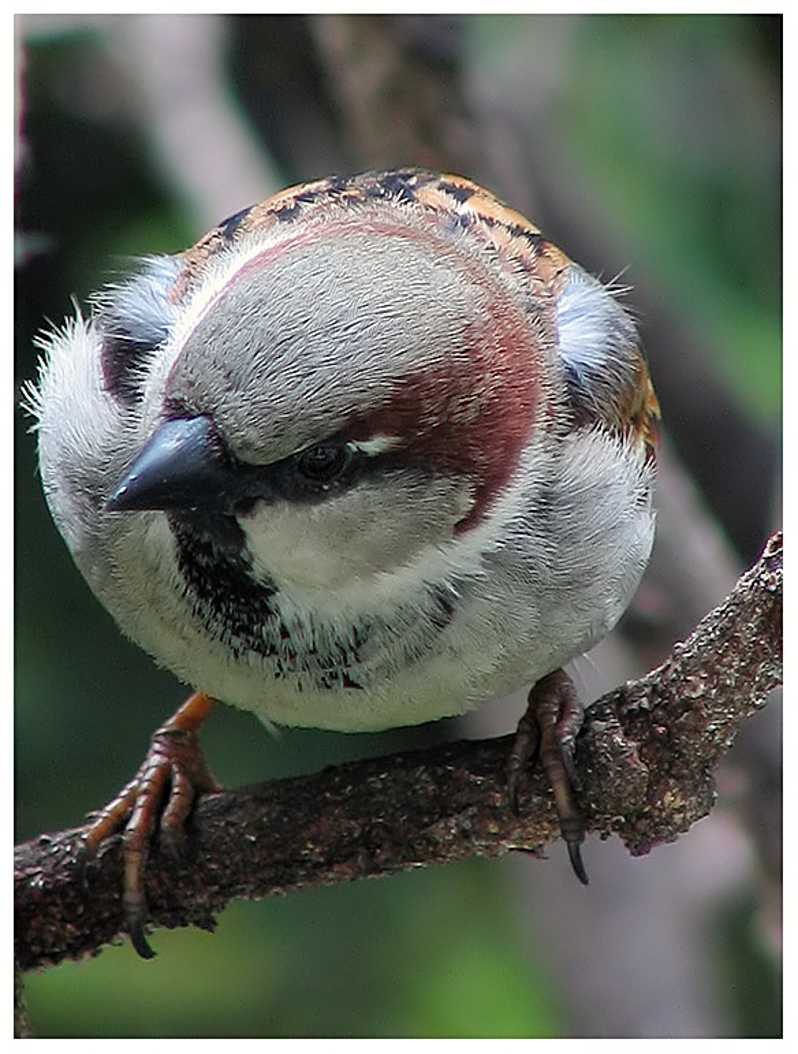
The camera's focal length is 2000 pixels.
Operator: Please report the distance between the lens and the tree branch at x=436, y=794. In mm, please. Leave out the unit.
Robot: 211
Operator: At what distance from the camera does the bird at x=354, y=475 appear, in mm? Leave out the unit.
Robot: 189
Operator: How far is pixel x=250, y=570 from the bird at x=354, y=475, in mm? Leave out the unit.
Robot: 16
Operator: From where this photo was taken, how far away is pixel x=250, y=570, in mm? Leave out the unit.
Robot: 196
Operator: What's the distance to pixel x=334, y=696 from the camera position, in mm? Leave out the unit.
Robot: 208
